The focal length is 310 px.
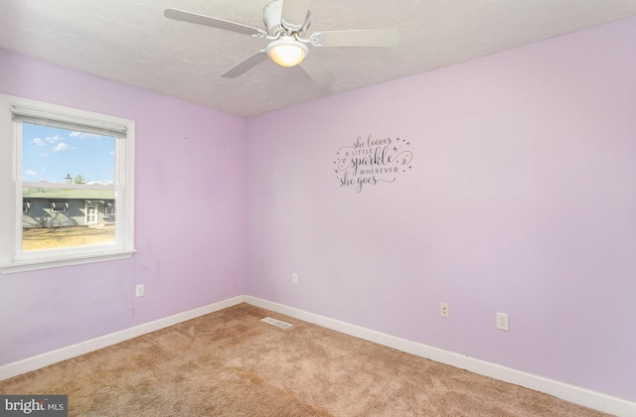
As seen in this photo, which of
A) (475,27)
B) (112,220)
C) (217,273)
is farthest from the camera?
(217,273)

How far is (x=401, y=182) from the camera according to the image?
8.84 ft

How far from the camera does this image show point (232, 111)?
3.68 m

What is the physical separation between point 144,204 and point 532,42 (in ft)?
11.3

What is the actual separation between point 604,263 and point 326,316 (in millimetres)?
2266

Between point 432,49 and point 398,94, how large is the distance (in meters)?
0.55

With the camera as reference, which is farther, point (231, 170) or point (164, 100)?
point (231, 170)

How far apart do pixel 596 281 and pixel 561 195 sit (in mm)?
571

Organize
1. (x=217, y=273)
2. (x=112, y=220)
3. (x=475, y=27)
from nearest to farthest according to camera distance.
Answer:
(x=475, y=27), (x=112, y=220), (x=217, y=273)

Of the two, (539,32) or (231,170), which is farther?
(231,170)

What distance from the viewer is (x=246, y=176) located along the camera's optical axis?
3959 millimetres

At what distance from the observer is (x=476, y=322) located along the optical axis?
234cm

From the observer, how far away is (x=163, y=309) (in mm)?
3170

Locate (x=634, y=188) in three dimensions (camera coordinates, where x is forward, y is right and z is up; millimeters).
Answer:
(1821, 1871, 120)

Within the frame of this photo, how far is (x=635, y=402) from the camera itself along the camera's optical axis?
1.83 m

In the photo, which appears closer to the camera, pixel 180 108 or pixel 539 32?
pixel 539 32

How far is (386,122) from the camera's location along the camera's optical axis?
2773 mm

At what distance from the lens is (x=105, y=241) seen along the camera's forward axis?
286 cm

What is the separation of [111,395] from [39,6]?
241 centimetres

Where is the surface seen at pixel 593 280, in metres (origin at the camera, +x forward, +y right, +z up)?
(1.93, 1.73, -0.45)

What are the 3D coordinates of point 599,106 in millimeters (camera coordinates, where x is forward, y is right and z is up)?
(1909, 1745, 631)

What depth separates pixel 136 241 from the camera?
2.96 meters

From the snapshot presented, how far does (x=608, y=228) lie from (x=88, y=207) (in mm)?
3925
